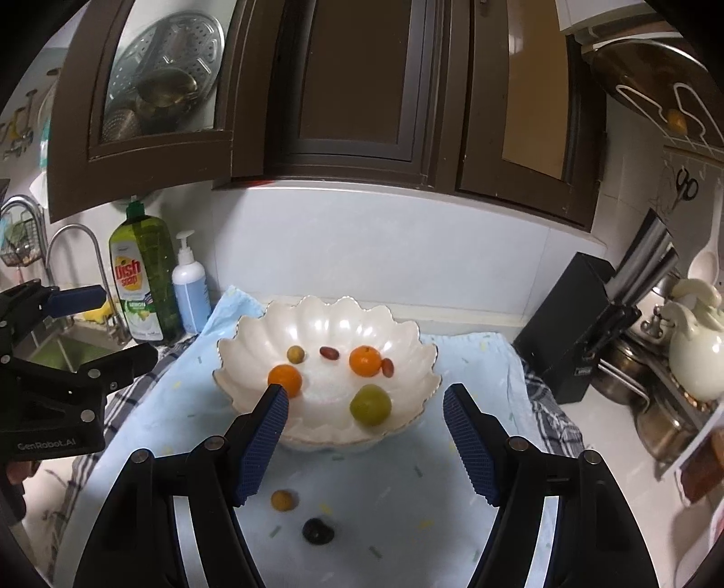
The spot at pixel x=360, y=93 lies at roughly 16.9 inches from the camera.
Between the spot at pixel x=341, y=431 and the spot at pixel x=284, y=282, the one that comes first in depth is the spot at pixel x=341, y=431.
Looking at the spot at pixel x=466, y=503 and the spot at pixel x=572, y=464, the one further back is the spot at pixel x=466, y=503.
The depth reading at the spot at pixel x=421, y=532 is 7.9 inches.
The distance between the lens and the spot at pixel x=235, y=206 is 15.4 inches.
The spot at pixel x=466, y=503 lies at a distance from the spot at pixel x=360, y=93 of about 26.7 inches.
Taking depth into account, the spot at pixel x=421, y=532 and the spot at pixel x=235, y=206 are 19.8 inches apart.
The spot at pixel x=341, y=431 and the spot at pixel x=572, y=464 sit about 10.8 inches from each other.
